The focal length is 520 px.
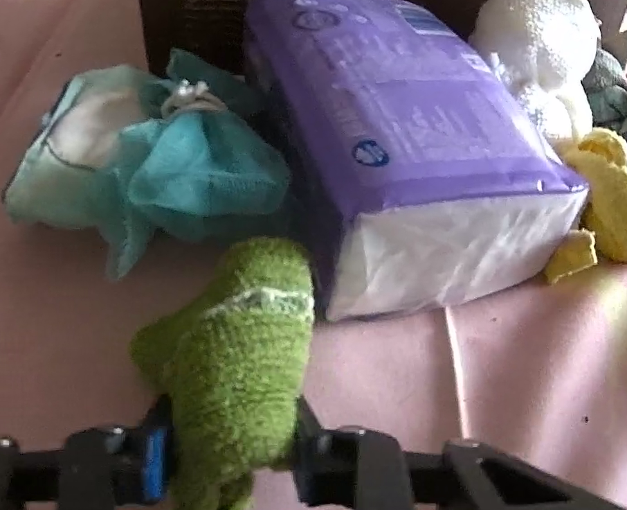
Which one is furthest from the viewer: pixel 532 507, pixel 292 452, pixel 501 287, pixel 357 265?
pixel 501 287

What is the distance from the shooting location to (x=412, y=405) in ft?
0.547

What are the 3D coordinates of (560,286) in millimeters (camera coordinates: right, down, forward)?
(106, 12, 203)

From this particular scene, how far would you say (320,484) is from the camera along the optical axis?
3.76 inches

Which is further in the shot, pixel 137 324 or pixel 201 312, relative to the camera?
pixel 137 324

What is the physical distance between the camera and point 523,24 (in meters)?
0.208

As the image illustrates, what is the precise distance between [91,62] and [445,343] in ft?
0.844

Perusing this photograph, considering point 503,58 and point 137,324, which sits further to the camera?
point 503,58

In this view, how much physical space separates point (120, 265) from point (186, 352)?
59mm

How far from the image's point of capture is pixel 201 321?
0.400ft

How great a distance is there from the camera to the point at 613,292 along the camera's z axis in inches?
8.04

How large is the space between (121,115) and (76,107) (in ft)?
0.069

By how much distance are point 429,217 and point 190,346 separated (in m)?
0.080

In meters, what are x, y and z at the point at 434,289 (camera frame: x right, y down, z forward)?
(0.043, 0.012, 0.181)

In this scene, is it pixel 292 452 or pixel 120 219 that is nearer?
pixel 292 452

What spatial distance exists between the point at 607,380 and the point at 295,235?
13.7cm

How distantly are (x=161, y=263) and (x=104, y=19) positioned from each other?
23.4 centimetres

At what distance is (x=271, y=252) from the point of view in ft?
0.441

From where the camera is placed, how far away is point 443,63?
18.8 centimetres

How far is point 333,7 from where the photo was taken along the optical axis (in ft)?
0.697

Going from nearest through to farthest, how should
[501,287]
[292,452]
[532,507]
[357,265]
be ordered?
[532,507] < [292,452] < [357,265] < [501,287]

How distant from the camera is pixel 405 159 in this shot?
0.152 m

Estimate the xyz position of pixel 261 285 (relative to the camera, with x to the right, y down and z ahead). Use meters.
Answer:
(-0.013, 0.007, 0.126)
